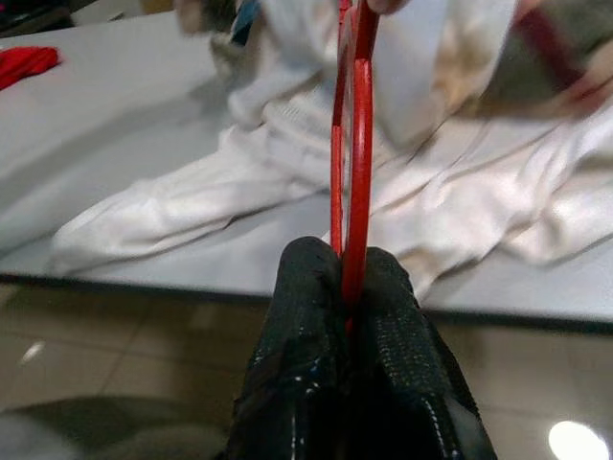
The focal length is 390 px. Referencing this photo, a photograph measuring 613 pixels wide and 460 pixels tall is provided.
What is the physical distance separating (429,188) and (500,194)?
0.039 m

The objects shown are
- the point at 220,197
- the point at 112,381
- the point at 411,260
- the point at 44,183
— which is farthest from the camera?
the point at 112,381

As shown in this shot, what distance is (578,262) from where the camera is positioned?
198 mm

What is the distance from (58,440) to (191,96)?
359 mm

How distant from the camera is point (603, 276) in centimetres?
18.9

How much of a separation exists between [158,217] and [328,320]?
9.37 inches

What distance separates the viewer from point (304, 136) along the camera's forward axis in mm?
281

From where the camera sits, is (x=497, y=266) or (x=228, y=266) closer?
(x=497, y=266)

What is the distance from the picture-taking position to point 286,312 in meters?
0.066

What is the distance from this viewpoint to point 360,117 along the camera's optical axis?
6.8 cm

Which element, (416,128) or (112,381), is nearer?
(416,128)

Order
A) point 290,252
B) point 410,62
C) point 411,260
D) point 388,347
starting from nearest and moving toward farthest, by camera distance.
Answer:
1. point 388,347
2. point 290,252
3. point 411,260
4. point 410,62

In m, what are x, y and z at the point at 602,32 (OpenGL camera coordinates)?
(0.168, 0.113, -0.216)

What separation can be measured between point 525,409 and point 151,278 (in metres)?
0.846

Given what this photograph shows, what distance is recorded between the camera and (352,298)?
71 mm

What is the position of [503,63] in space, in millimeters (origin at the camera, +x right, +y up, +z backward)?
(115, 98, -221)

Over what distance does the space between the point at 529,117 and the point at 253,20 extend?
0.204 meters

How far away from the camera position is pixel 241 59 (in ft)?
1.016

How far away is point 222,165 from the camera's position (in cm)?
29.8

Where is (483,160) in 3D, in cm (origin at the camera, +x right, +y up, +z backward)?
(11.0, 4.4, -23.6)

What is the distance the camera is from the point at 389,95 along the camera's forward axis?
0.241 meters

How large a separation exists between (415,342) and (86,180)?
38.1cm

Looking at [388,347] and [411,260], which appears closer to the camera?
[388,347]
